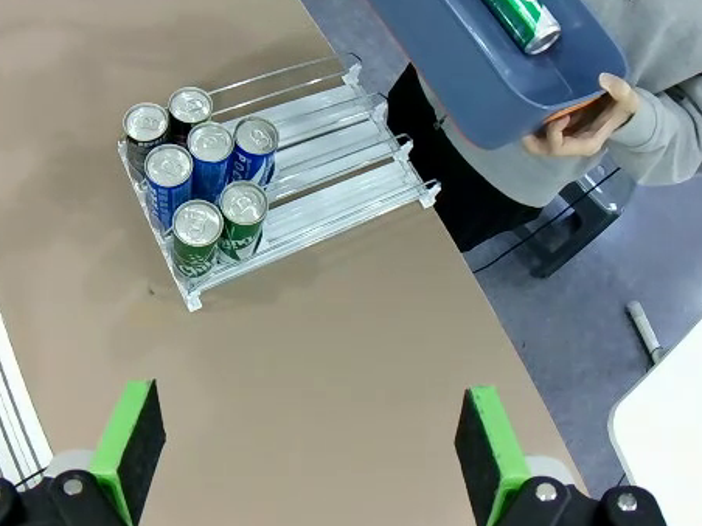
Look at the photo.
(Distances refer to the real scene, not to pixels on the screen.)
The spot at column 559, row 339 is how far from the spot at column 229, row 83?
1.516 meters
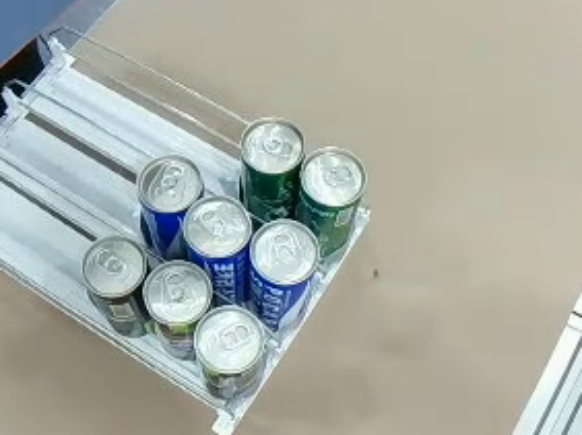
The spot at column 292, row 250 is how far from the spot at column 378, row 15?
0.388 meters
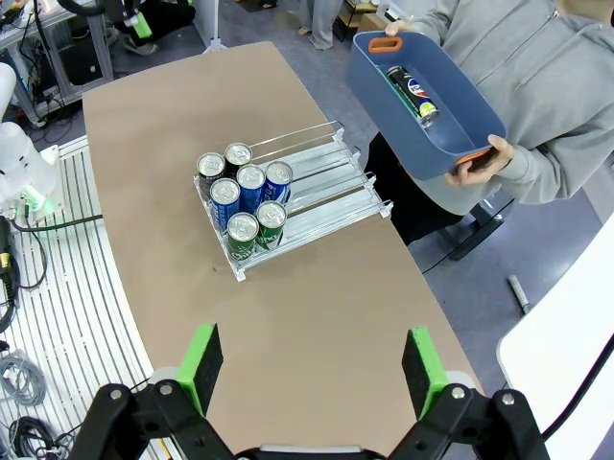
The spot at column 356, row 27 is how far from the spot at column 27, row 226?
2.387 meters
